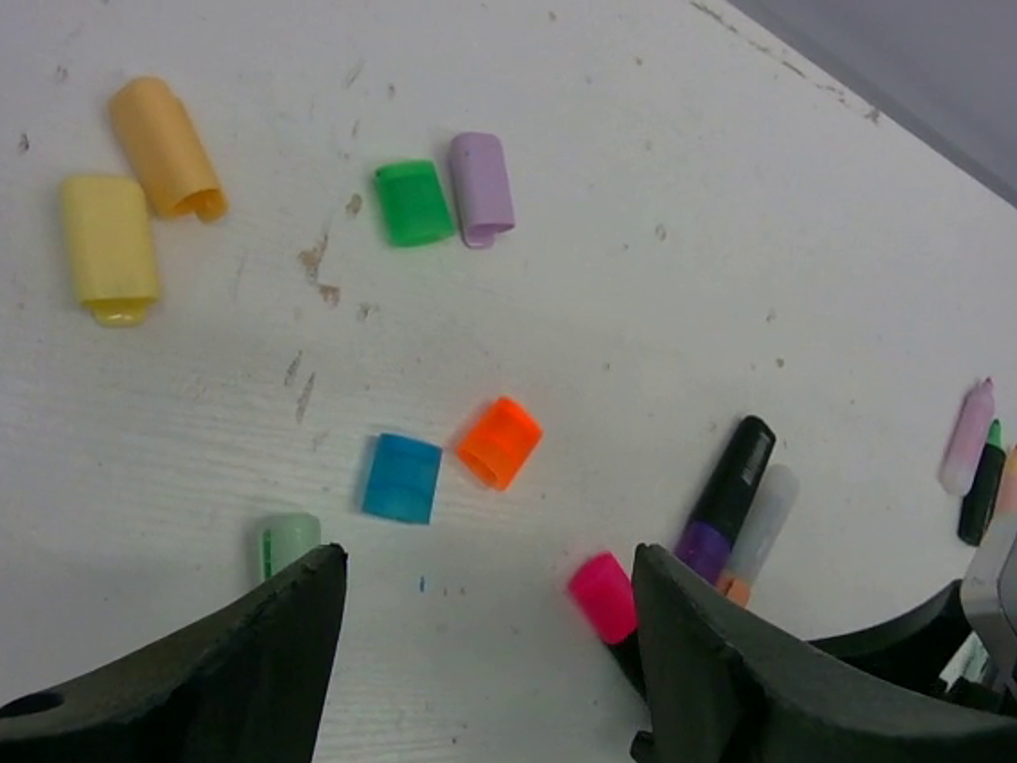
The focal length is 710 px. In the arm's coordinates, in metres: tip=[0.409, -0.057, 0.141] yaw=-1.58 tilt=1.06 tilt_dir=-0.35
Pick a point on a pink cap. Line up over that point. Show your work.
Pink cap: at (601, 585)
Spot straight below the gripper: (329, 541)
Gap right in the image ≈ 0.115 m
Gap up in the image ≈ -0.019 m
Image right, in the arm's axes = (cos(yaw), sin(yaw)) = (cos(-1.58), sin(-1.58)) = (-0.009, -1.000)
Image up, in the arm's axes = (-sin(yaw), cos(yaw)) = (1.000, -0.009)
Move = gap right × image right + gap up × image up = 0.115 × (-0.009, -1.000) + (-0.019) × (1.000, -0.009) = (-0.020, -0.115) m
Goal = tip + move = (0.409, -0.057) + (-0.020, -0.115) = (0.389, -0.172) m
Distance to move = √((-0.020)² + (-0.115)²) = 0.117 m
Already lined up (within 0.02 m)? 0.117 ≥ 0.02, so no
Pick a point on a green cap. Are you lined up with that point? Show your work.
Green cap: at (415, 215)
Spot straight below the gripper: (329, 541)
Gap right in the image ≈ 0.025 m
Gap up in the image ≈ 0.127 m
Image right, in the arm's axes = (cos(yaw), sin(yaw)) = (cos(-1.58), sin(-1.58)) = (-0.009, -1.000)
Image up, in the arm's axes = (-sin(yaw), cos(yaw)) = (1.000, -0.009)
Move = gap right × image right + gap up × image up = 0.025 × (-0.009, -1.000) + 0.127 × (1.000, -0.009) = (0.127, -0.026) m
Goal = tip + move = (0.409, -0.057) + (0.127, -0.026) = (0.536, -0.083) m
Distance to move = √(0.127² + (-0.026)²) = 0.130 m
Lined up (within 0.02 m)? 0.130 ≥ 0.02, so no
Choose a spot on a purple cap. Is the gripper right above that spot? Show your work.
Purple cap: at (480, 179)
Spot straight below the gripper: (329, 541)
Gap right in the image ≈ 0.051 m
Gap up in the image ≈ 0.147 m
Image right, in the arm's axes = (cos(yaw), sin(yaw)) = (cos(-1.58), sin(-1.58)) = (-0.009, -1.000)
Image up, in the arm's axes = (-sin(yaw), cos(yaw)) = (1.000, -0.009)
Move = gap right × image right + gap up × image up = 0.051 × (-0.009, -1.000) + 0.147 × (1.000, -0.009) = (0.147, -0.052) m
Goal = tip + move = (0.409, -0.057) + (0.147, -0.052) = (0.556, -0.109) m
Distance to move = √(0.147² + (-0.052)²) = 0.156 m
Lined up (within 0.02 m)? 0.156 ≥ 0.02, so no
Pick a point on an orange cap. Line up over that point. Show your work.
Orange cap: at (503, 437)
Spot straight below the gripper: (329, 541)
Gap right in the image ≈ 0.067 m
Gap up in the image ≈ 0.043 m
Image right, in the arm's axes = (cos(yaw), sin(yaw)) = (cos(-1.58), sin(-1.58)) = (-0.009, -1.000)
Image up, in the arm's axes = (-sin(yaw), cos(yaw)) = (1.000, -0.009)
Move = gap right × image right + gap up × image up = 0.067 × (-0.009, -1.000) + 0.043 × (1.000, -0.009) = (0.042, -0.067) m
Goal = tip + move = (0.409, -0.057) + (0.042, -0.067) = (0.451, -0.124) m
Distance to move = √(0.042² + (-0.067)²) = 0.079 m
Already lined up (within 0.02 m)? 0.079 ≥ 0.02, so no
